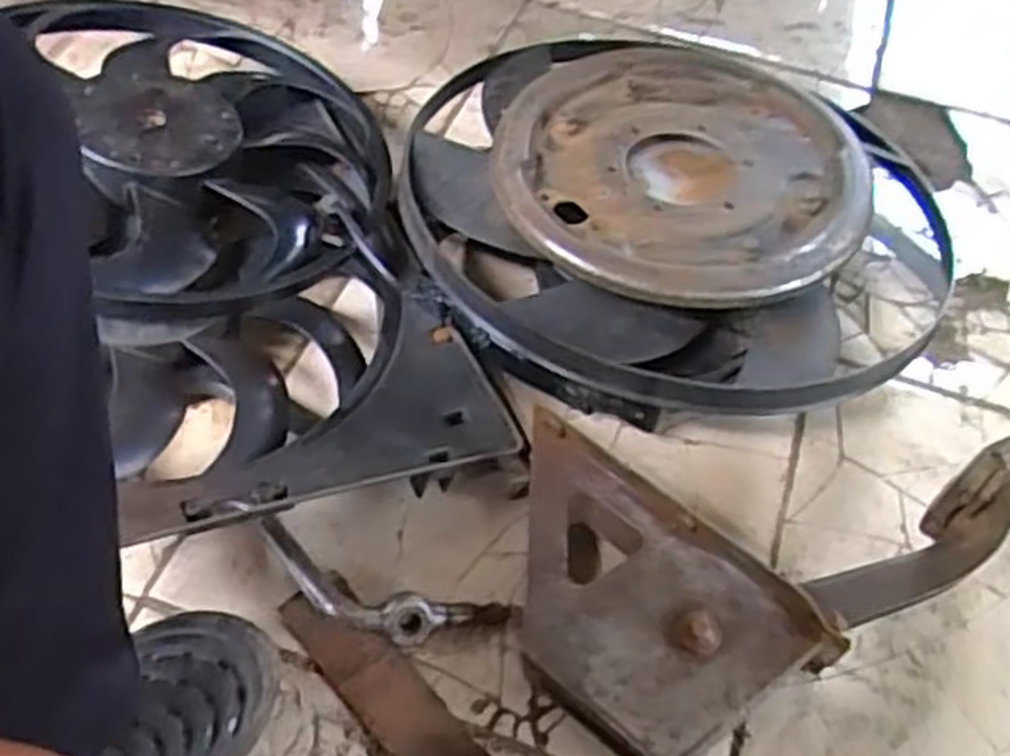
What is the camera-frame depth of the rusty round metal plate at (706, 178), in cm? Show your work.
Edges: (492, 137), (871, 219)
Actual size across the line of sight ≈ 31.1 cm
Apparent size = √((871 − 492)² + (219 − 137)²) = 388 px
Focal length ≈ 970 px
Depth = focal length × actual size ÷ apparent size = 970 × 31.1 ÷ 388 = 77.8 cm
